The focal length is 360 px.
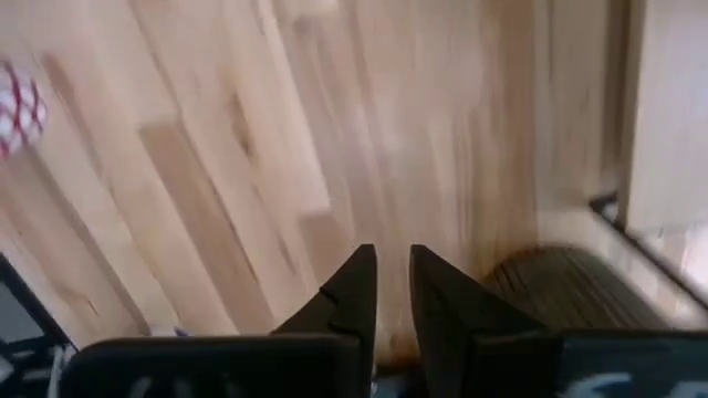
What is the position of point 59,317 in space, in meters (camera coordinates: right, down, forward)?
(-0.313, 0.120, 0.367)

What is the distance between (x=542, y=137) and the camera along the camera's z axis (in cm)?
27.0

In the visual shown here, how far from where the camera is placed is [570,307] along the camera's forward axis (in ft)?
0.808

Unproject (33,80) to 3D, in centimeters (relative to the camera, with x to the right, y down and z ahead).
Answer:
(-24.3, -8.9, 26.4)

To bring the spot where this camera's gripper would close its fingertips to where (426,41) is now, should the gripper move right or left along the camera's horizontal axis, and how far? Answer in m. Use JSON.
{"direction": "right", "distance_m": 0.033}

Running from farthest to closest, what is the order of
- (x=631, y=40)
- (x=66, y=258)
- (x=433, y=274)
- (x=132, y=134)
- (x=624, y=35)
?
(x=66, y=258)
(x=132, y=134)
(x=624, y=35)
(x=631, y=40)
(x=433, y=274)

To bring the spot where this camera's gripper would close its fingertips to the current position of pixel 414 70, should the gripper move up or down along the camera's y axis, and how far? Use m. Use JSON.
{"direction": "up", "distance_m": 0.110}

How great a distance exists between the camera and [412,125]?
0.270 metres

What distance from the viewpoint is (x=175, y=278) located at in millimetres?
339

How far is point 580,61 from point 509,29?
5.5 cm

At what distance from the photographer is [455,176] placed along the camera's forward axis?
286mm

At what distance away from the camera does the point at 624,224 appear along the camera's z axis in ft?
0.817

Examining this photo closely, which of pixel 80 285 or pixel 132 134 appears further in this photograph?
pixel 80 285

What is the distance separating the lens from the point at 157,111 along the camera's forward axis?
0.890 feet

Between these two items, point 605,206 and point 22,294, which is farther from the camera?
point 22,294

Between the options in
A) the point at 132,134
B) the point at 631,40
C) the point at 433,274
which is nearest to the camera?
the point at 433,274

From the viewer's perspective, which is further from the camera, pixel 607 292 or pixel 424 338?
pixel 607 292

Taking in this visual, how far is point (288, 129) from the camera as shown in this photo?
0.274 m

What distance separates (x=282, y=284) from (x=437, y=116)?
0.673 ft

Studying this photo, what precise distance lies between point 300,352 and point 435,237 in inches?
11.20

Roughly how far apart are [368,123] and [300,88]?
56 millimetres

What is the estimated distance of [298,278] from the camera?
1.097ft

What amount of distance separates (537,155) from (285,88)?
0.196 m

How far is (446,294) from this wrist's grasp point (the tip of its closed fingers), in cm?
3.6

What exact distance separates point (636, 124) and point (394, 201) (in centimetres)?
16.9

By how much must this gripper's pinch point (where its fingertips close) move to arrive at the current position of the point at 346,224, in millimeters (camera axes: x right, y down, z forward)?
(-24, 2, 199)

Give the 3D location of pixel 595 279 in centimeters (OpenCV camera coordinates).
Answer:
(17.7, 5.9, 27.1)
